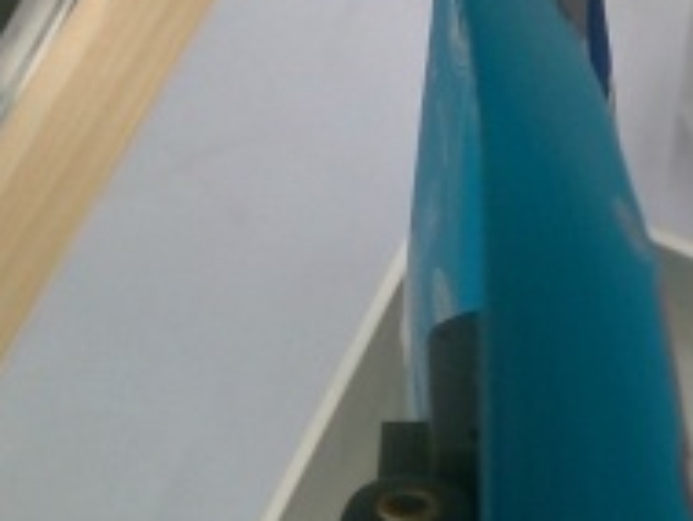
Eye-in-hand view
Question: From where the camera stands, is point <170, 291> or point <317, 438> closer?
Answer: Point <317, 438>, I think.

Question: From where the camera stands, is point <23, 511> or point <53, 137> closer?
Answer: Point <23, 511>, I think.

Question: Depth reading at point <295, 71>, in mm?
Answer: It's 369mm away.

